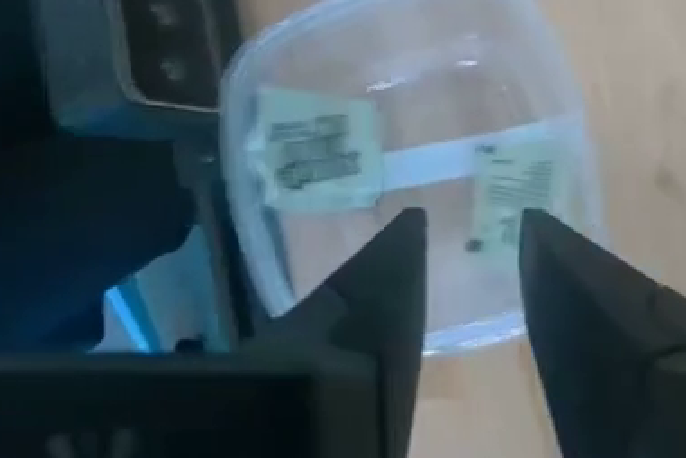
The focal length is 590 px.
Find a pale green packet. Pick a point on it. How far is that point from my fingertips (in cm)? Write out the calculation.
Where the fingertips would meet: pixel (476, 247), depth ~ 10.9 cm
Pale green packet: pixel (314, 146), depth ~ 15.2 cm
Ahead = object depth - fingertip depth = 15.2 - 10.9 = 4.3 cm
Right of the fingertips ~ -3.8 cm
Down from the fingertips ~ -1.9 cm
Total distance = sqrt(ahead**2 + right**2 + down**2) = sqrt(4.3**2 + (-3.8)**2 + (-1.9)**2) = 6.0 cm
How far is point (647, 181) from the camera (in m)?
0.167
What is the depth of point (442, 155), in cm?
17.6
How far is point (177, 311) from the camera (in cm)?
19.6
